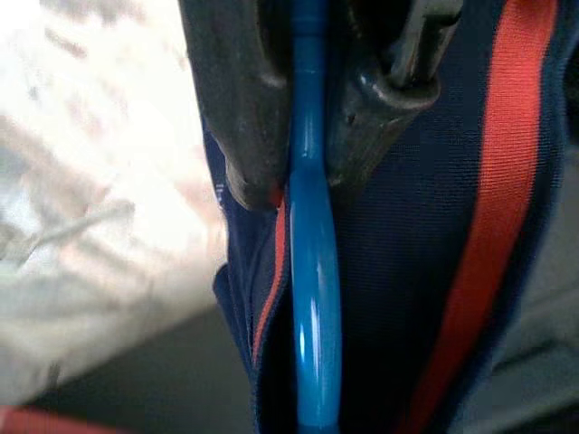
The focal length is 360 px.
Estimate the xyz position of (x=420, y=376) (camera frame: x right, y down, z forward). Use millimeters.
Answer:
(35, 42, 96)

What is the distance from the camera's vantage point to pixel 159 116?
804mm

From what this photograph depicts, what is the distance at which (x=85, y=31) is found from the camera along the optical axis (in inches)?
26.79

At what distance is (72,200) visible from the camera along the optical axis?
0.885m

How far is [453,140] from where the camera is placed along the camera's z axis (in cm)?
9.0

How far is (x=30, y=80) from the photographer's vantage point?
2.352 feet

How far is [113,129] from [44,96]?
0.140 meters

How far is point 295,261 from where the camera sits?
0.066 meters

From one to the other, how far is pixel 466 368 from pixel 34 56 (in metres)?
0.886

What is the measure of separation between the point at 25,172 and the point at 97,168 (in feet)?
0.517

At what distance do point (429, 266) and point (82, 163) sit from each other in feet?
3.023

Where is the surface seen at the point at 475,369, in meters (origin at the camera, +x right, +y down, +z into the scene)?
(0.045, 0.036, 0.086)

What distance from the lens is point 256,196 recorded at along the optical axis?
0.077 metres

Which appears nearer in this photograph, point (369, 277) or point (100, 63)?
point (369, 277)

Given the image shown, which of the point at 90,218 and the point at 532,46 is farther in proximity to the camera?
the point at 90,218

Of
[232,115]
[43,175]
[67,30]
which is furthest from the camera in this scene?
[43,175]

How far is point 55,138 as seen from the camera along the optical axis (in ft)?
2.617

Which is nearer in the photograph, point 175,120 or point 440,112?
point 440,112

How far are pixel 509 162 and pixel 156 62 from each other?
0.791m

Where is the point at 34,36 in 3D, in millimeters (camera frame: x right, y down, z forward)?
(-481, -350, 674)

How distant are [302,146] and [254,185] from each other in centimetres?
1.3

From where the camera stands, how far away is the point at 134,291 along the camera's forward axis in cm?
108.6

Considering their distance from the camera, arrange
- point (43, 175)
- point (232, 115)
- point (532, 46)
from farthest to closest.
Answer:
point (43, 175) → point (532, 46) → point (232, 115)
